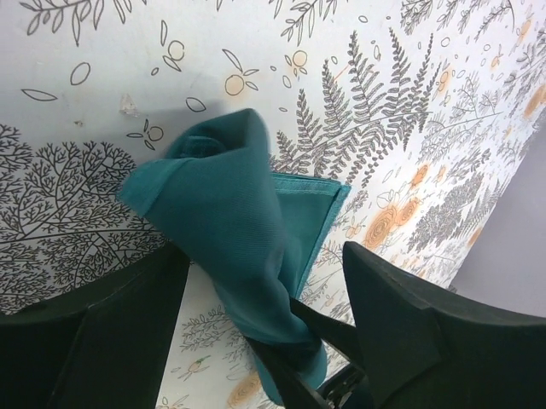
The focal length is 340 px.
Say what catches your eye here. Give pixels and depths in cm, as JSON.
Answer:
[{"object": "rolled napkin", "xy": [230, 213], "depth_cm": 10.8}]

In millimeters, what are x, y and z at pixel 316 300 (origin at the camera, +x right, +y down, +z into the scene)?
(41, 76, 273)

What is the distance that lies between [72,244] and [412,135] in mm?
220

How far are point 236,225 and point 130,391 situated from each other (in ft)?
0.185

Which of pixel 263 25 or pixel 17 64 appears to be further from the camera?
pixel 263 25

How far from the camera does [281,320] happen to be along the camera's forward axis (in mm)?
156

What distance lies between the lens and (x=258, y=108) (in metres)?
0.140

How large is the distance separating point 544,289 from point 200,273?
2.050 ft

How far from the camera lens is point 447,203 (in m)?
0.367

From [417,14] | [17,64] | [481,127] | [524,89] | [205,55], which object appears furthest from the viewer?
[524,89]

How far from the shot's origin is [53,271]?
118 millimetres

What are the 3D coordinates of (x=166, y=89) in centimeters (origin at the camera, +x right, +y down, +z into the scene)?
(-3.4, -4.0, 11.2)

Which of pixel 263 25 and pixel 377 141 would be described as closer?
pixel 263 25

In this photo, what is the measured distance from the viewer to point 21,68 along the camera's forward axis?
0.086m

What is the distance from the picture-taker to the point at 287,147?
16.3 cm

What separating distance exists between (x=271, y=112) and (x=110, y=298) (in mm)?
99

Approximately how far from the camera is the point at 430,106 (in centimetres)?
23.4

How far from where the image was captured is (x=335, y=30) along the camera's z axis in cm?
14.6
